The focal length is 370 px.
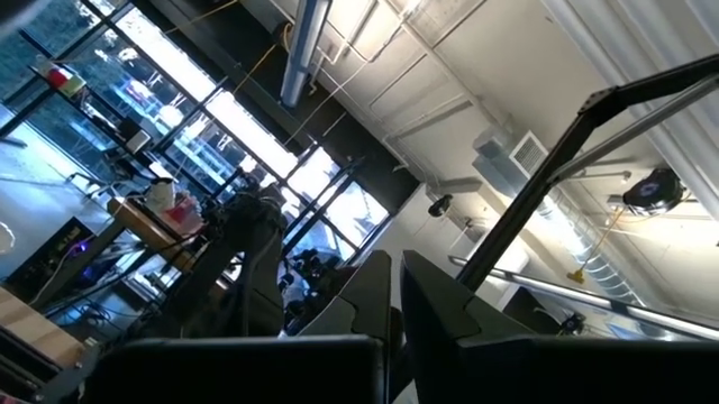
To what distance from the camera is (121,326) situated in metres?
2.351

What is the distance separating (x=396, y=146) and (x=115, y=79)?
3.520 metres

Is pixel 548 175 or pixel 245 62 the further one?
pixel 245 62

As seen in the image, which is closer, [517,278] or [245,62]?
[517,278]

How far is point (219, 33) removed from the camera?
4.403 m

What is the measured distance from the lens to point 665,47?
1.398 meters

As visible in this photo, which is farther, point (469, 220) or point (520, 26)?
point (469, 220)

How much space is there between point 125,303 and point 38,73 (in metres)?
2.523

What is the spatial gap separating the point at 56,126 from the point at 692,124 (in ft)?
16.556

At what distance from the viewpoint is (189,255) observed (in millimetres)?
1729

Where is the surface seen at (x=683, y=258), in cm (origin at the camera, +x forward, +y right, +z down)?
(289.8, 259.1, 42.8)

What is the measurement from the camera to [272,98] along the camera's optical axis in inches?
181.50

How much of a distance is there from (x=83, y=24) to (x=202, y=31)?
1213mm

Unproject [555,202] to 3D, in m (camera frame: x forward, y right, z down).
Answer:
(3.188, 1.705, -0.027)

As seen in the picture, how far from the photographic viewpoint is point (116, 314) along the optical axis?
7.878 feet

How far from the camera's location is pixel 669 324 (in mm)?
2337

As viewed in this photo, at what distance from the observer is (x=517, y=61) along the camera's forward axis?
8.747ft
